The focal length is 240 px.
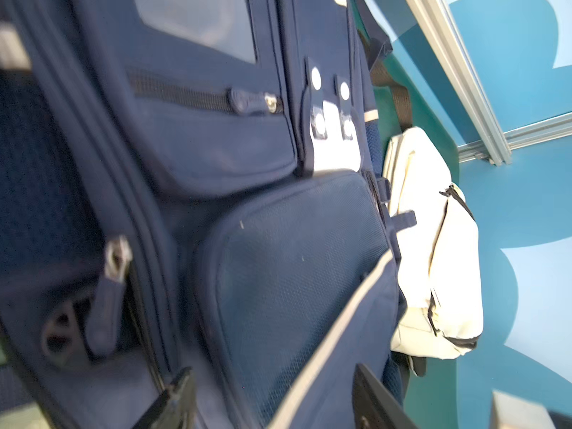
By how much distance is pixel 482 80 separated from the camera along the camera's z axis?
478 mm

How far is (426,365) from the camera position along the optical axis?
43.1cm

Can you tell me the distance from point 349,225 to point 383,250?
6.7 cm

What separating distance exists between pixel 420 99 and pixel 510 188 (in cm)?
33.0

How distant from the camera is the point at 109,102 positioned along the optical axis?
86mm

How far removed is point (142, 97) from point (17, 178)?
0.164ft

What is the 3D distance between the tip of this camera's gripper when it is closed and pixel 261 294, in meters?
0.040

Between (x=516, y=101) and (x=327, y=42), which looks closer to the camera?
(x=327, y=42)

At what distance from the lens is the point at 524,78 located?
18.45 inches

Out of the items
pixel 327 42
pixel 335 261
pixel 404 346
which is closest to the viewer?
pixel 335 261

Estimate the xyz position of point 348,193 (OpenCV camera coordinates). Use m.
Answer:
(0.053, -0.017, 0.209)

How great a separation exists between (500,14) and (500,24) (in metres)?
0.020

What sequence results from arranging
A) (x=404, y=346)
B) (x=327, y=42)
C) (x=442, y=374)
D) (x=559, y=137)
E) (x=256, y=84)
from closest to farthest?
(x=256, y=84), (x=327, y=42), (x=404, y=346), (x=442, y=374), (x=559, y=137)

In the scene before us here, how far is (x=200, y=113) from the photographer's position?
114mm

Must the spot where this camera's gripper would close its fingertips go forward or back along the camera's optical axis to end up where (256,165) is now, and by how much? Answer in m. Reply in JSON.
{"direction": "forward", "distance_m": 0.047}

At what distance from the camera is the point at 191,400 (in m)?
0.079

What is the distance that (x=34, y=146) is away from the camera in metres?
0.081

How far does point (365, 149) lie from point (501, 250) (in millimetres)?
541

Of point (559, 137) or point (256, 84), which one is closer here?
point (256, 84)

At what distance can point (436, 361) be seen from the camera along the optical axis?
18.32 inches

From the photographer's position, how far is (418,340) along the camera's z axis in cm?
37.2

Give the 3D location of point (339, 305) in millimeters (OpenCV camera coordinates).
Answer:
(39, 63, 177)

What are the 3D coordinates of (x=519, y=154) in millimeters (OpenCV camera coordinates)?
(564, -136, 609)

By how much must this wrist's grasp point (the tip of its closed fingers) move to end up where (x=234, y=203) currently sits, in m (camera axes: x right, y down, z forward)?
(-0.025, -0.058, 0.038)

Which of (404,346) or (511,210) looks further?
(511,210)

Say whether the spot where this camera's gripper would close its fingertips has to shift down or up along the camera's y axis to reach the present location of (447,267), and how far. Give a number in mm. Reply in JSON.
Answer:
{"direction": "down", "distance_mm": 40}
